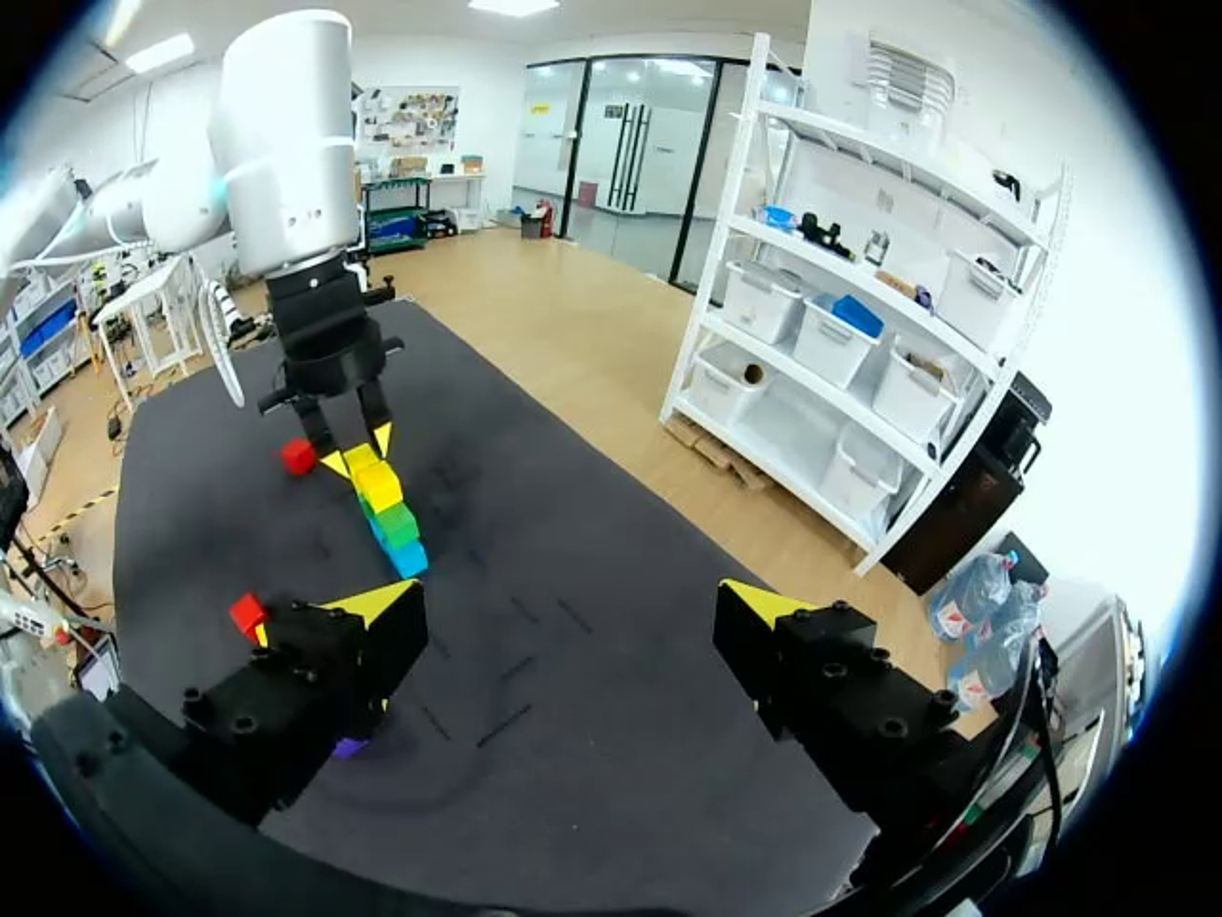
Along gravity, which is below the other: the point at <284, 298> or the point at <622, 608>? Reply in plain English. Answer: The point at <622, 608> is lower.
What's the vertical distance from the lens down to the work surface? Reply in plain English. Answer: The camera is at 352 millimetres.
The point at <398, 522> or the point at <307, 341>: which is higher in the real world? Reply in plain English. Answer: It's the point at <307, 341>.
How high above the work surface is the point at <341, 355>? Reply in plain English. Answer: It's 229 millimetres up.
